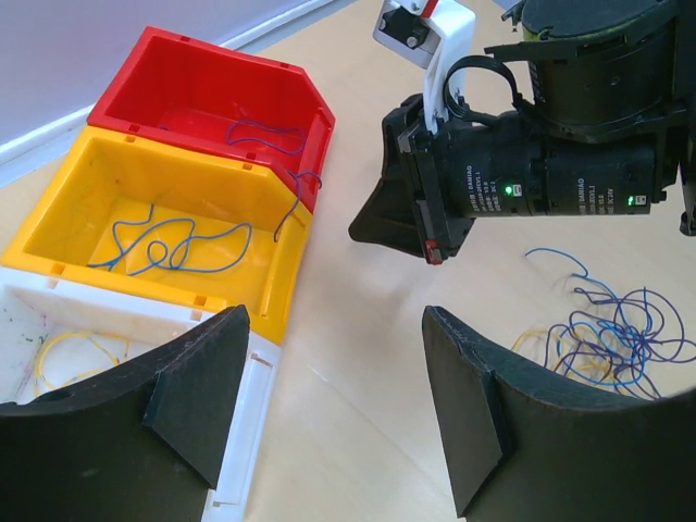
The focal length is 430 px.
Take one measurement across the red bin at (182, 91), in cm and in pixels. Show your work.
Real span ≈ 18.5 cm
Opposite edges: (121, 67), (328, 148)
Span in pixels = √((328 − 121)² + (148 − 67)²) = 222 px
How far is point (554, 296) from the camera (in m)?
0.426
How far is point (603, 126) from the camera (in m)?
0.186
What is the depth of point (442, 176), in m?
0.246
